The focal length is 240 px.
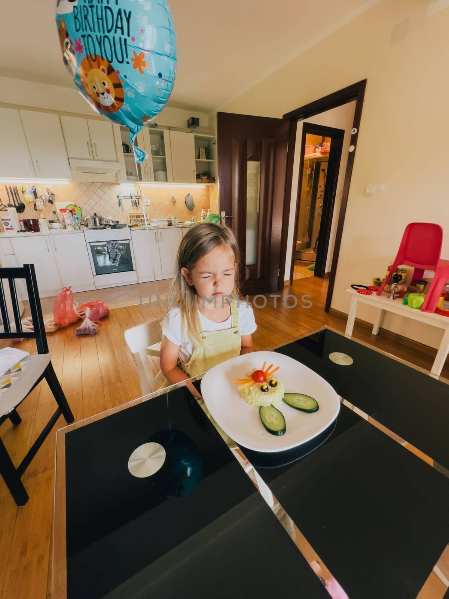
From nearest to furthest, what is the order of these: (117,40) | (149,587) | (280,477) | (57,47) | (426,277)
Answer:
(149,587)
(280,477)
(117,40)
(426,277)
(57,47)

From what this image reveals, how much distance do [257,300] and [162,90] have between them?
7.73 ft

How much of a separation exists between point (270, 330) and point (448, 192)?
164 centimetres

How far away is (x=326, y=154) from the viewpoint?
418 cm

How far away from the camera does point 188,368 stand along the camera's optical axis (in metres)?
0.97

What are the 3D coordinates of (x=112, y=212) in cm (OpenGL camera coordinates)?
(-176, 137, -383)

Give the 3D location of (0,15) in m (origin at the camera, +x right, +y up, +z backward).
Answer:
(-1.76, 2.23, -1.91)

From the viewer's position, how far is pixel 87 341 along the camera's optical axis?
7.18 ft

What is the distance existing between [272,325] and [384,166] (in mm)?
1629

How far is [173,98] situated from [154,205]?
4.92 feet

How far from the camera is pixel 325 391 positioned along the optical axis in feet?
2.11

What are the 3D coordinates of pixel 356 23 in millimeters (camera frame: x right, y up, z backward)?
(1040, 2171, -1916)

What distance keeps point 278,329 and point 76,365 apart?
5.68ft

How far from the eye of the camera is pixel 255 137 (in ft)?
8.70

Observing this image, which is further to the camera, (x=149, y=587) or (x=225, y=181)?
(x=225, y=181)

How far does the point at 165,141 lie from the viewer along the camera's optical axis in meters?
3.73

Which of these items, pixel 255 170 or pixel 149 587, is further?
pixel 255 170

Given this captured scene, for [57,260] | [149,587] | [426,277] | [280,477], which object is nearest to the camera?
[149,587]

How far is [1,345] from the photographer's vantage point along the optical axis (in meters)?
2.09

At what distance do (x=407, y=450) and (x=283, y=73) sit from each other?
3.48m

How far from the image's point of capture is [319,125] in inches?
121

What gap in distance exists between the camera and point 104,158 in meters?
3.39

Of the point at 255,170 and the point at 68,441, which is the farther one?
the point at 255,170
